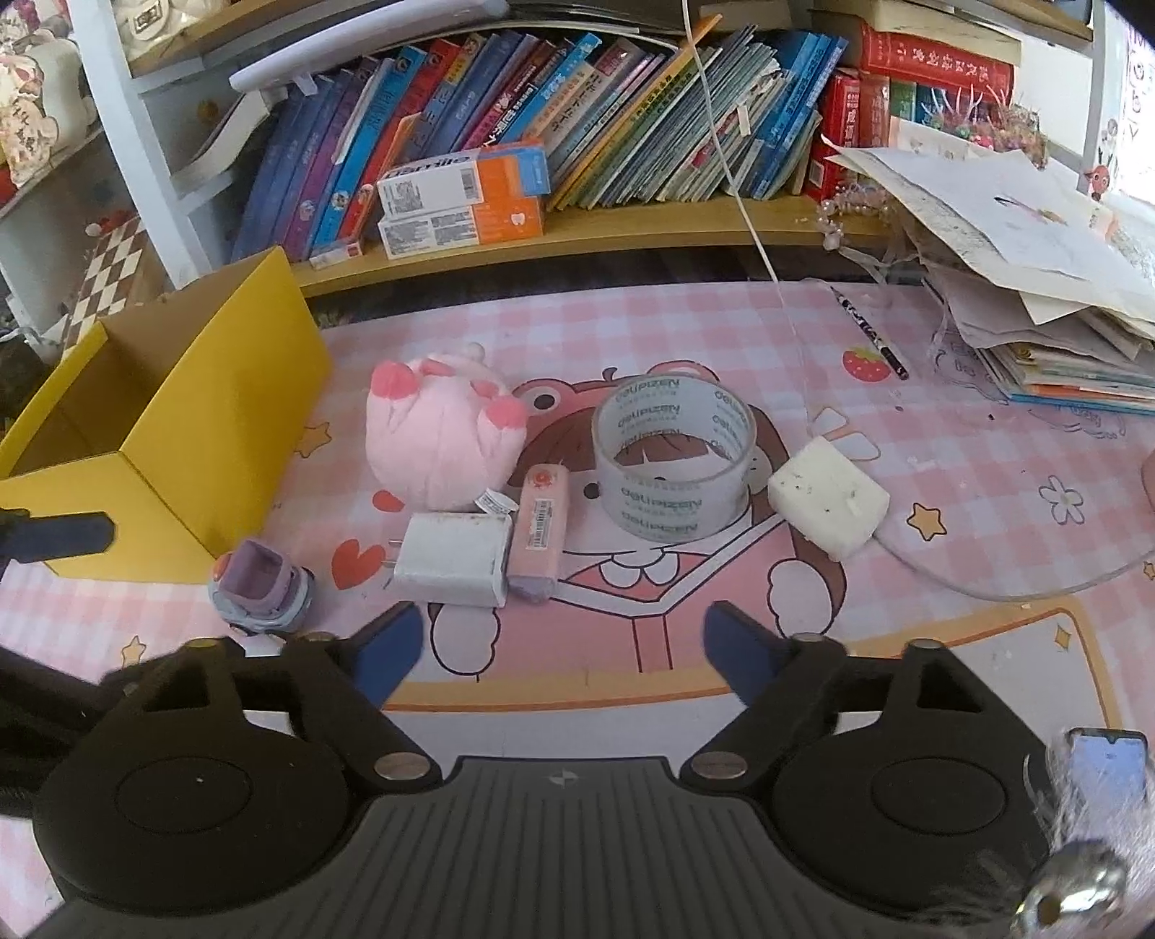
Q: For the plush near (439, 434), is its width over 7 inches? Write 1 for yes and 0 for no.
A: 0
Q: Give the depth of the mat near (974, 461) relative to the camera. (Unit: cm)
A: approx. 27 centimetres
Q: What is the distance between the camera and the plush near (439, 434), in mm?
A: approx. 253 millimetres
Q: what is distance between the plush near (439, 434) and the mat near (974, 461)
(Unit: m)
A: approx. 0.32 metres
